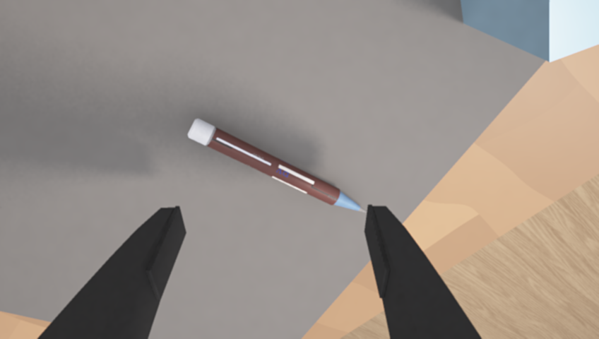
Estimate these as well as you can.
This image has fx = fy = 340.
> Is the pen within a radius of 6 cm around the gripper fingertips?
Yes
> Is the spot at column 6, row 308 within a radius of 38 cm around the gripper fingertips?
Yes
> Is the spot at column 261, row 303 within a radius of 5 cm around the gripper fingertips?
No
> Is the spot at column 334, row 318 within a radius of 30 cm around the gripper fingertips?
Yes
